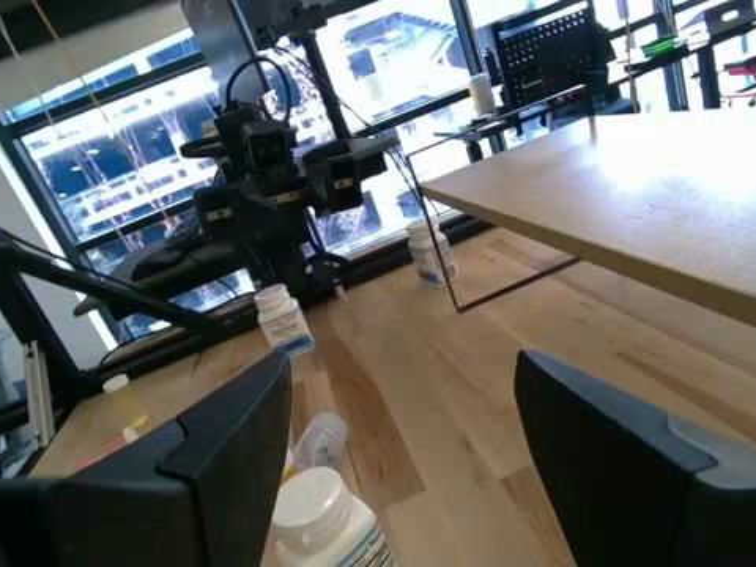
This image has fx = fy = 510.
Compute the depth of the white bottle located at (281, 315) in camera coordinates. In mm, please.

599 mm

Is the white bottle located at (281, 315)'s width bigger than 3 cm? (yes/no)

yes

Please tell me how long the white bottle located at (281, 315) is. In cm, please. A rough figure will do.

9 cm

